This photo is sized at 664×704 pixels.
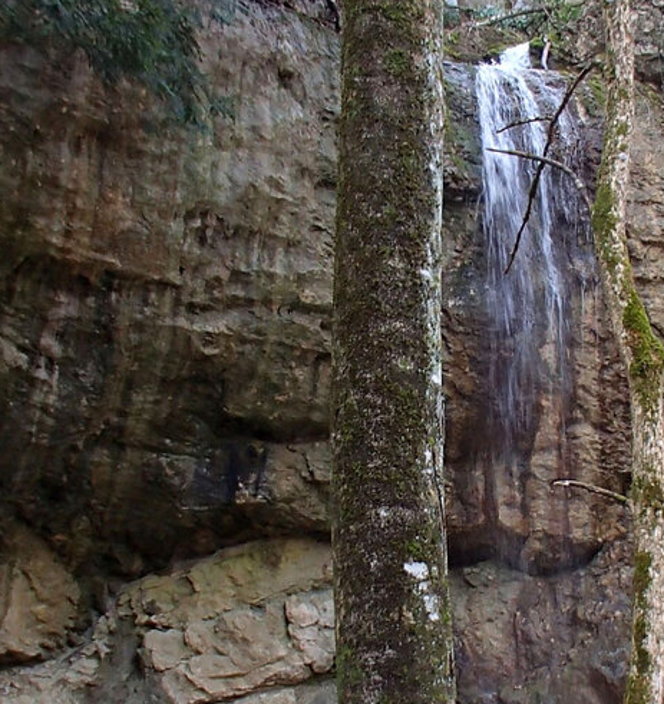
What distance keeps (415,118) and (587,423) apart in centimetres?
923

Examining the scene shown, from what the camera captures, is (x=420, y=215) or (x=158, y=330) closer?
(x=420, y=215)

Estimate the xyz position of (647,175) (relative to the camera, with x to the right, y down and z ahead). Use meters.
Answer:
(3.54, -1.96, 13.54)

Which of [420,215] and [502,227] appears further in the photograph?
[502,227]

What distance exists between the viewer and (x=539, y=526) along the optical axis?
12540 millimetres

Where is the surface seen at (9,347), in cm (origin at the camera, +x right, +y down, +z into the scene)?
(-273, 1, 1088)

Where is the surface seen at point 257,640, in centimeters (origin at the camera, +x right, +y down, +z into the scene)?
(-72, 278, 1156)

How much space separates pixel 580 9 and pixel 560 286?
407cm

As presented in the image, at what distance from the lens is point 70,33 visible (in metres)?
10.1

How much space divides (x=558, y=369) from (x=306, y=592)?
3.58m

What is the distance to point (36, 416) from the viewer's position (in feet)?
36.5

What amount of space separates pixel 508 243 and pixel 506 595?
373 centimetres

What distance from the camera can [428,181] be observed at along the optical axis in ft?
12.9

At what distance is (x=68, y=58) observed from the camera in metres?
10.7

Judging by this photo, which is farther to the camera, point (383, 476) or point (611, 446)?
point (611, 446)

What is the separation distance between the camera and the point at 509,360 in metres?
12.6

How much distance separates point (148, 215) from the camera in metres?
11.1

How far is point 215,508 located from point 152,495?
23.8 inches

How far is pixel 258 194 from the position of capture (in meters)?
11.6

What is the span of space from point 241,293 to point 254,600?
2956 millimetres

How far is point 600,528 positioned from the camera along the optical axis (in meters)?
12.6
